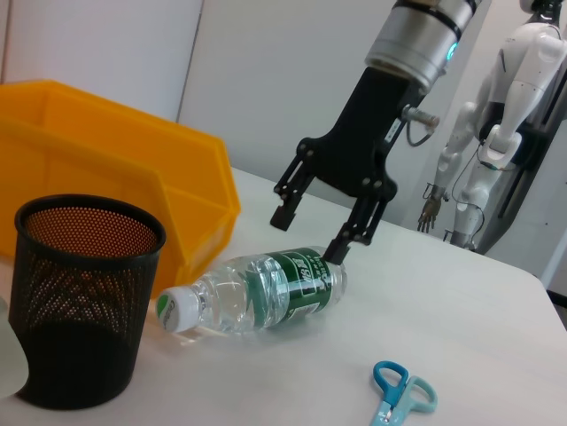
Question: How far does the scissors at (x=399, y=403) sit from the yellow bin at (x=69, y=141), in mm?
Answer: 305 millimetres

Question: Where along the depth axis is the bottle at (x=254, y=292), counting from the camera, in mm?
Answer: 414 millimetres

Question: Before I pick it up, is the bottle at (x=254, y=292) wider than 30 millimetres?
Answer: Yes

Question: How much distance separates the camera from the yellow bin, in mm?
Answer: 387 millimetres

